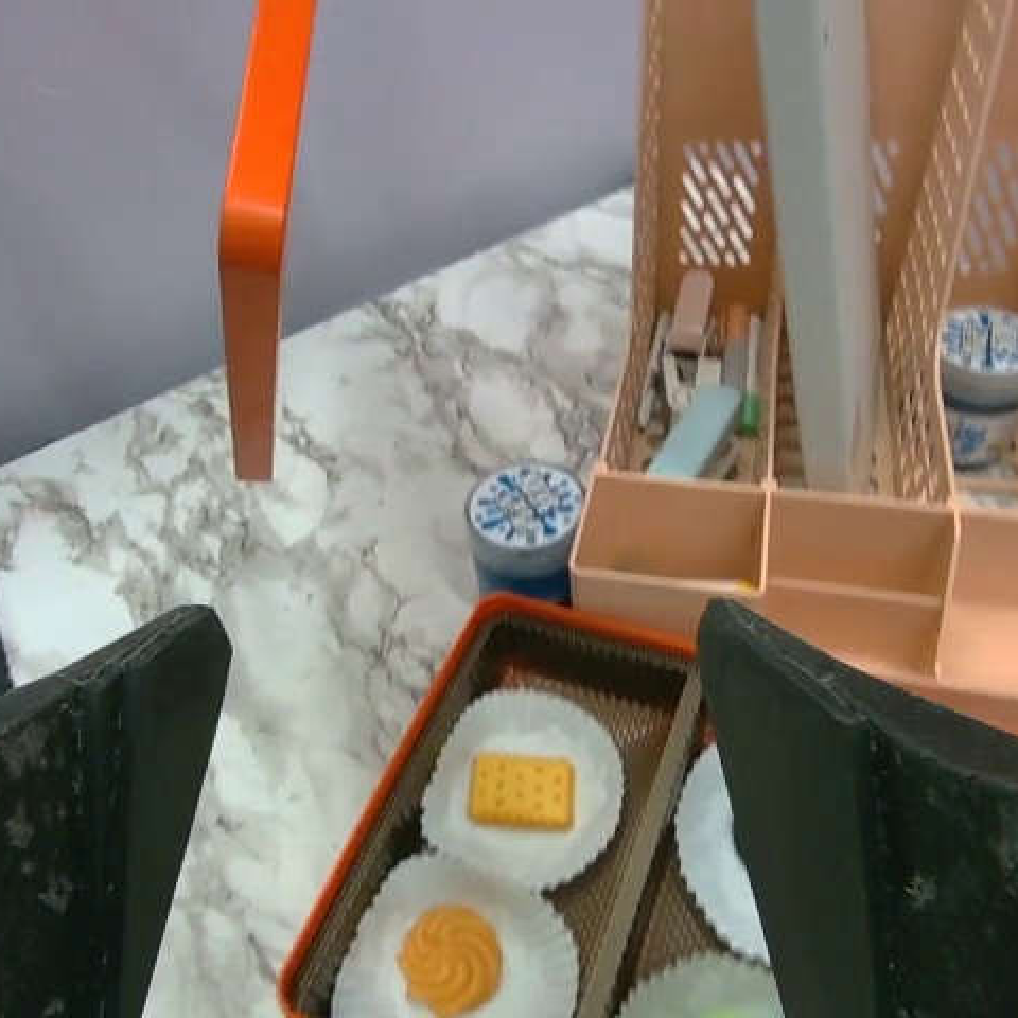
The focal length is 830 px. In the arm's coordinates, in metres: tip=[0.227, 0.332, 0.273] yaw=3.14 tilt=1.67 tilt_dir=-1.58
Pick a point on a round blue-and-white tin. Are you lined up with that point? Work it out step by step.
Round blue-and-white tin: at (995, 350)
Going straight down, the gripper lands: below the image
Gap right in the image ~ 0.273 m
Gap up in the image ~ 0.293 m
Image right, in the arm's axes = (cos(yaw), sin(yaw)) = (cos(3.14), sin(3.14)) = (-1.000, 0.002)
Image up, in the arm's axes = (-sin(yaw), cos(yaw)) = (-0.002, -1.000)
Move = gap right * image right + gap up * image up = 0.273 * (-1.000, 0.002) + 0.293 * (-0.002, -1.000) = (-0.274, -0.292) m
Target = tip + move = (0.227, 0.332) + (-0.274, -0.292) = (-0.047, 0.040) m
Distance to move = sqrt((-0.274)**2 + (-0.292)**2) = 0.400 m
Lined up (within 0.02 m)? 0.400 >= 0.02, so no
